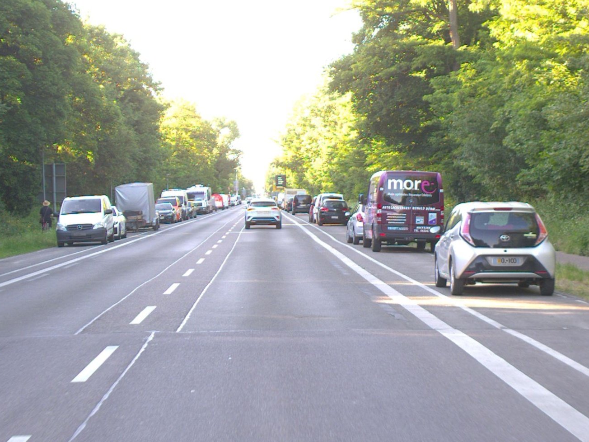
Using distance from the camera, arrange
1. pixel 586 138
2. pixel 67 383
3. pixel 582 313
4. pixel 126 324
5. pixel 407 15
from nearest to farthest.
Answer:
pixel 67 383 < pixel 126 324 < pixel 582 313 < pixel 586 138 < pixel 407 15

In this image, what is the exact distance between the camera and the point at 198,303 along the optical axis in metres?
22.3

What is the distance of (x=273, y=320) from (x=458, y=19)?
58551 millimetres

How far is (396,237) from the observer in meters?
44.9

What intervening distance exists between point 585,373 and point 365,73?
65.1 meters

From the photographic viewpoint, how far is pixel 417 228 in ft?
143

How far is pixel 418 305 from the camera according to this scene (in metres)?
21.5

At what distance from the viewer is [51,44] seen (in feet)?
242

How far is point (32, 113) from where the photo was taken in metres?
75.0

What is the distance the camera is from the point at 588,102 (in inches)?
1553

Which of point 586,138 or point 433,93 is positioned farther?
point 433,93

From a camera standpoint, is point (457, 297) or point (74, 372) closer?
point (74, 372)

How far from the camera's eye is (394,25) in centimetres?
7989

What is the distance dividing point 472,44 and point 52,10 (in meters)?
20.6

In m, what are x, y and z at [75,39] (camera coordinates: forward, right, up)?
(74.55, -10.55, 8.70)

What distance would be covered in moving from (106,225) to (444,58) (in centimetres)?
2478

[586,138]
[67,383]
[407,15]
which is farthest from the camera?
[407,15]

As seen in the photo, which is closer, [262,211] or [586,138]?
[586,138]

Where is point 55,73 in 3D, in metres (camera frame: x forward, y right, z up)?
(75.56, -11.68, 7.14)

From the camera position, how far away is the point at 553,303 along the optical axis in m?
22.5

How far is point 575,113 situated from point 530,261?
66.0 ft

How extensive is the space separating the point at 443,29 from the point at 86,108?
18373 mm

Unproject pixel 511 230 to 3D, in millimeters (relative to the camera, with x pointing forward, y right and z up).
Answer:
(24111, 3370, -142)
